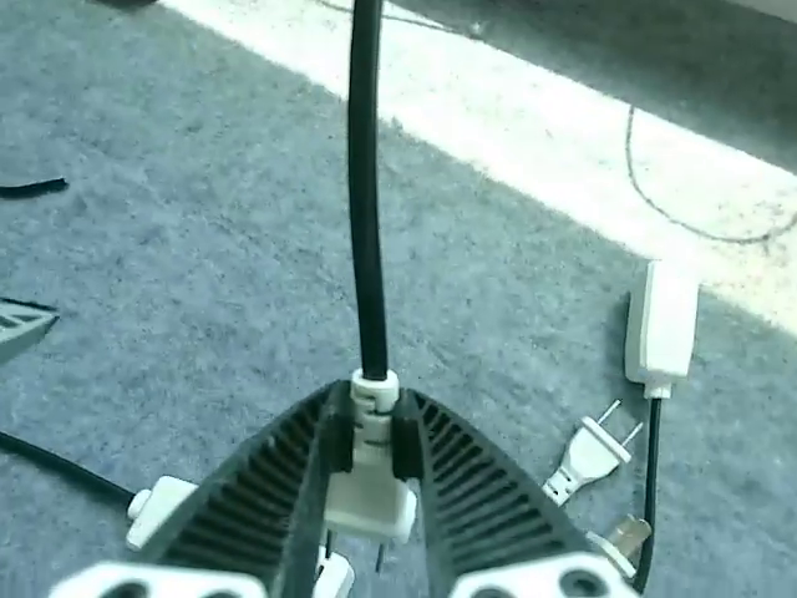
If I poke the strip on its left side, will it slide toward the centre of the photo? Yes
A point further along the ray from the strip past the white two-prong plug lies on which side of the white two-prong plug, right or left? Right
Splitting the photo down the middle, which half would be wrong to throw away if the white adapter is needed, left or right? Right
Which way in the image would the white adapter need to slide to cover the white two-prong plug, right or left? Left
